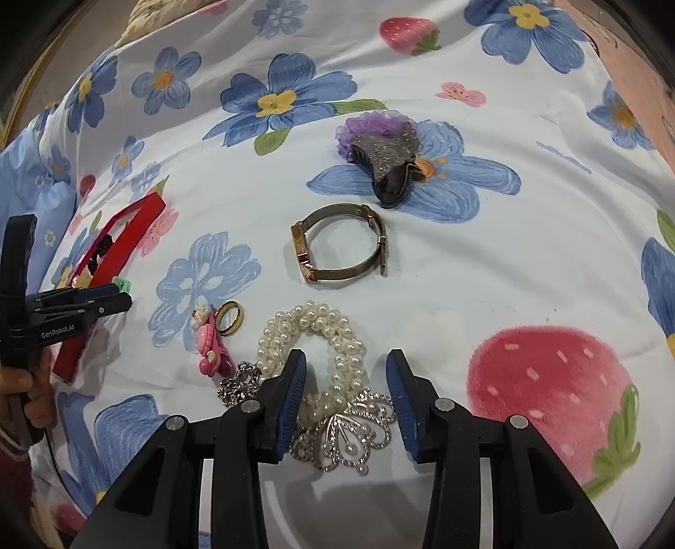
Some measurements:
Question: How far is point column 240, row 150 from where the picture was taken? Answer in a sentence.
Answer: Judging by eye, point column 240, row 150 is 0.298 meters from the camera.

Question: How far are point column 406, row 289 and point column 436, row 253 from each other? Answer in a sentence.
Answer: The direct distance between point column 406, row 289 and point column 436, row 253 works out to 0.031 meters.

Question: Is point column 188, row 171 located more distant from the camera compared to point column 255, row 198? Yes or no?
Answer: yes

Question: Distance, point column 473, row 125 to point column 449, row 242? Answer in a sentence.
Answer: Between point column 473, row 125 and point column 449, row 242, the distance is 0.206 meters.

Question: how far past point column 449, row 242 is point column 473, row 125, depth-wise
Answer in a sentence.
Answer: Relative to the camera, point column 473, row 125 is deeper than point column 449, row 242 by 0.085 meters.

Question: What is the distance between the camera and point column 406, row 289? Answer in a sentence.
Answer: The distance from the camera to point column 406, row 289 is 0.140 meters.

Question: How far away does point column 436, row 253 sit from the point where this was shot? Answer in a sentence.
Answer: Looking through the camera, point column 436, row 253 is about 0.147 meters away.

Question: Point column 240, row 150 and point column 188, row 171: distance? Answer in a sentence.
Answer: Point column 188, row 171 lies at a distance from point column 240, row 150 of about 0.101 meters.

